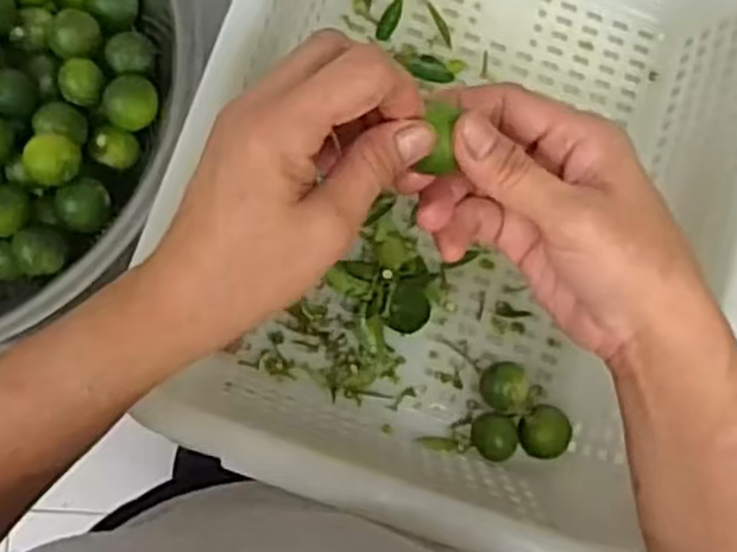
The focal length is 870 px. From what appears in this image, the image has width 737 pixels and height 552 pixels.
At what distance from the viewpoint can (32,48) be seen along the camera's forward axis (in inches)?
17.29

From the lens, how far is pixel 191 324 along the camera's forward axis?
0.987ft

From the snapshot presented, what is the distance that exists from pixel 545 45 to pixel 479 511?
10.94 inches

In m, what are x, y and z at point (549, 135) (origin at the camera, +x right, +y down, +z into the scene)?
(0.072, -0.056, 0.346)

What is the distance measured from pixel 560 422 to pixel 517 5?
0.243 metres

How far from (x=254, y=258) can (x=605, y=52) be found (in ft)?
1.026

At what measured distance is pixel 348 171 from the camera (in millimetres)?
309

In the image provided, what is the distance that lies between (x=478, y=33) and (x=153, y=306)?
0.290 meters

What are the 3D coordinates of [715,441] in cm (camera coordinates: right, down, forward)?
(13.1, 6.3, 33.4)

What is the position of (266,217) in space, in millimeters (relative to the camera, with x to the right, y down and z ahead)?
(-34, -20, 292)

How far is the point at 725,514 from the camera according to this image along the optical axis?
336 millimetres

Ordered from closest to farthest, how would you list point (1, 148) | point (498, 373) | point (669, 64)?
point (1, 148)
point (498, 373)
point (669, 64)

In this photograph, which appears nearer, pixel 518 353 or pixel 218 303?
pixel 218 303

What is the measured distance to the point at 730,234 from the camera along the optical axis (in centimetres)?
41.0

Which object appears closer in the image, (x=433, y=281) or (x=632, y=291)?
(x=632, y=291)

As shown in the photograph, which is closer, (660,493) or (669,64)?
(660,493)

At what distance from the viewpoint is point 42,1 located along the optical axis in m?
0.449

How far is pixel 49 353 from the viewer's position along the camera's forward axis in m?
0.308

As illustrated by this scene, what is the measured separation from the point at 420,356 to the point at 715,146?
18.8 cm

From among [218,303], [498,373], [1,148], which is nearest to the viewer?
[218,303]

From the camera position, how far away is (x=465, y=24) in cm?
50.9

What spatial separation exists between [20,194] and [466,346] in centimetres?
24.5

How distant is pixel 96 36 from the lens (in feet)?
1.431
